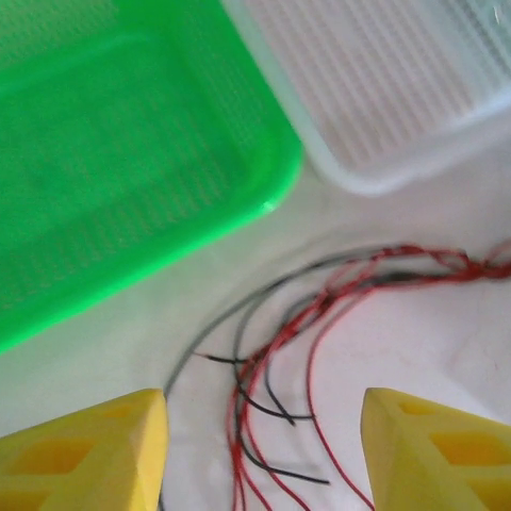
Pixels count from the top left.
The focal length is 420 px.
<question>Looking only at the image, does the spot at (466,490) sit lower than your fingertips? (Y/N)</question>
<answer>Y</answer>
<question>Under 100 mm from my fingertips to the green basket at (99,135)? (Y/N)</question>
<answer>N</answer>
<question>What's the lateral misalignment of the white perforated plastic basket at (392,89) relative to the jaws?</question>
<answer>right by 127 mm</answer>
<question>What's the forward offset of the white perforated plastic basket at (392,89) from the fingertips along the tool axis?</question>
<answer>366 mm</answer>
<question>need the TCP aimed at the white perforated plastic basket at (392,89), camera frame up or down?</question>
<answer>up</answer>
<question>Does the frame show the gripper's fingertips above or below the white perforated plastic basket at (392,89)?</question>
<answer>below</answer>
